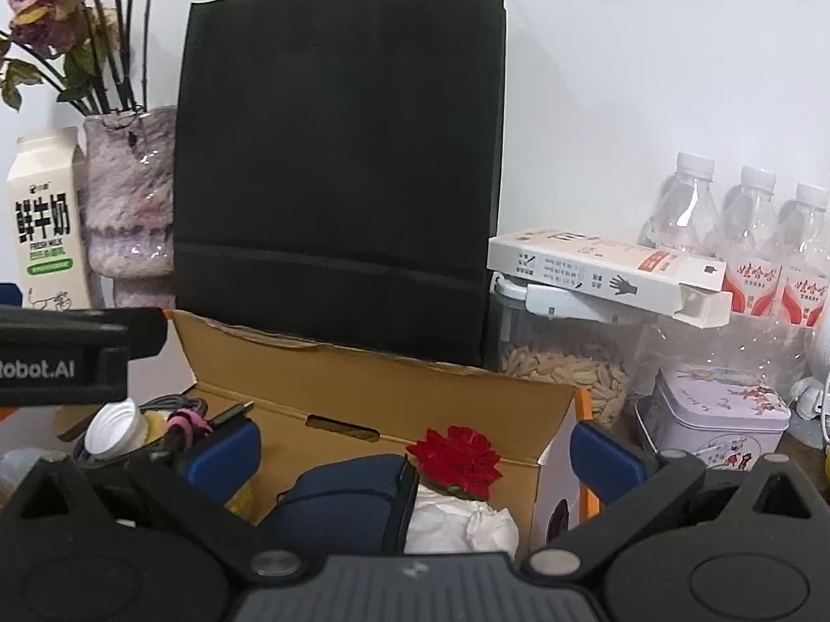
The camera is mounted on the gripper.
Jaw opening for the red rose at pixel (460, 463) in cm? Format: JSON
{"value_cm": 5.2}
